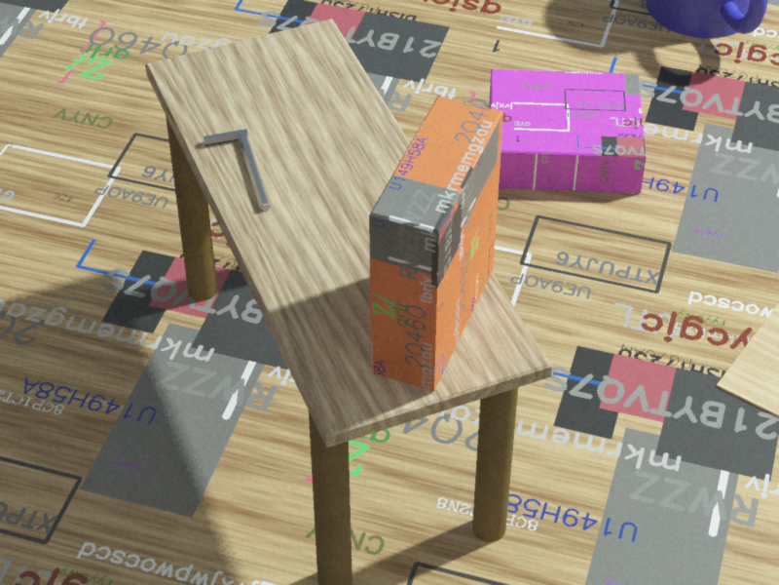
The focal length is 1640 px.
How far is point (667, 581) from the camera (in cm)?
70.4
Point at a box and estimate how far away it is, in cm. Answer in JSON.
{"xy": [433, 241], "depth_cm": 55.2}
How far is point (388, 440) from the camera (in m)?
0.758
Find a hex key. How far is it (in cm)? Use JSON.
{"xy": [248, 159], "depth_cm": 69.2}
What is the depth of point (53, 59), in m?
0.954
